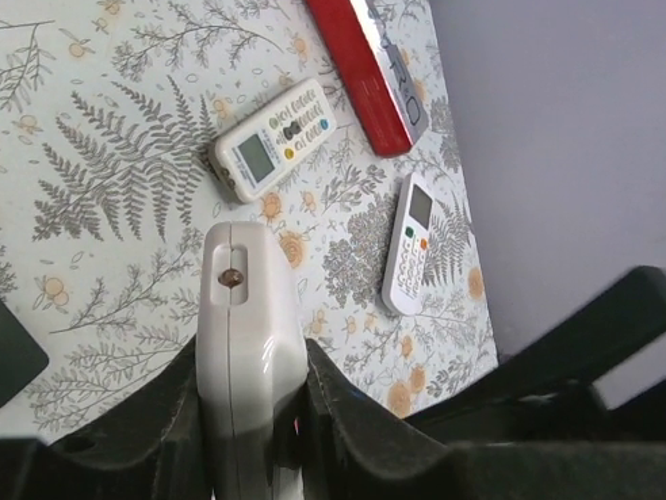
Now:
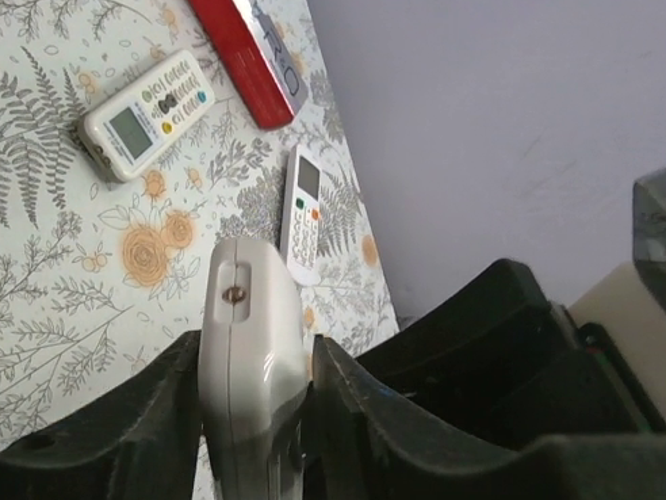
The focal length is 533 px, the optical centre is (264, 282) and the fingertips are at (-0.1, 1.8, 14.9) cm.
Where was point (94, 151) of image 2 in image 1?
[220, 173]
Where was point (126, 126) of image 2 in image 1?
[252, 151]
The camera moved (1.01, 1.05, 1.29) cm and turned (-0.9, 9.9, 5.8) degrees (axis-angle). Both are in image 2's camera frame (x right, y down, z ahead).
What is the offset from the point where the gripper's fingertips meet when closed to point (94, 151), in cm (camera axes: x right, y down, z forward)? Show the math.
Match in image 1: (220, 173)
Lens distortion: small, but the shift is too small to rely on once the turn is undone
Estimated depth ≈ 33.7 cm
Right of the camera = (x − centre x) × depth ÷ focal length = (94 − 264) × 33.7 ÷ 533 = -10.7 cm
Down from the camera = (y − centre y) × depth ÷ focal length = (151 − 282) × 33.7 ÷ 533 = -8.3 cm
Offset = (right, down, depth) − fingertips = (-10.7, -8.3, 33.7) − (-0.1, 1.8, 14.9) = (-10.6, -10.1, 18.8) cm
Between the fingers? no
